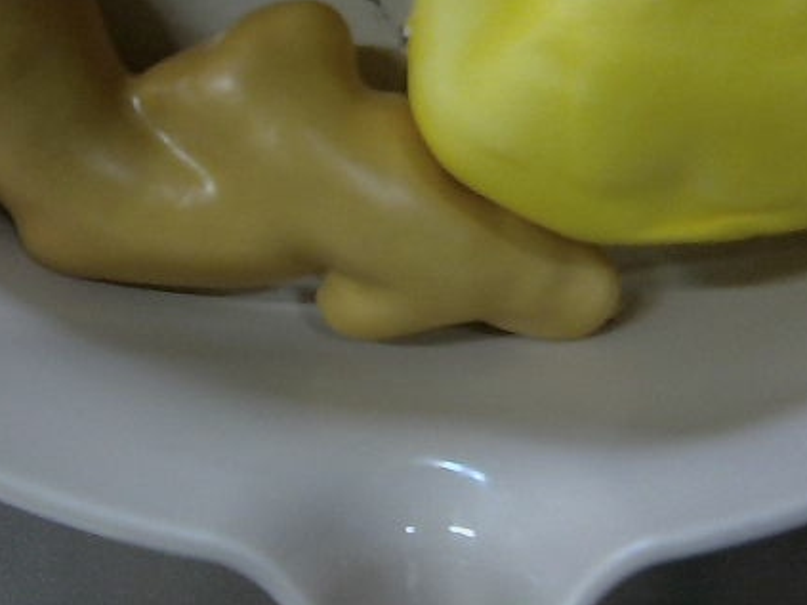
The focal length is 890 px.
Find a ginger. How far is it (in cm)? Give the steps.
Location: (243, 163)
Opposite edges: (164, 285), (267, 8)
Size in the image = sqrt((267 - 164)^2 + (285 - 8)^2) = 296 px
Physical size: about 4.6 cm
Depth = focal length * physical size / size in the image = 890 * 4.6 / 296 = 13.8 cm
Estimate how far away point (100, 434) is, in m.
0.120
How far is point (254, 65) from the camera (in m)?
0.132
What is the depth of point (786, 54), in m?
0.109
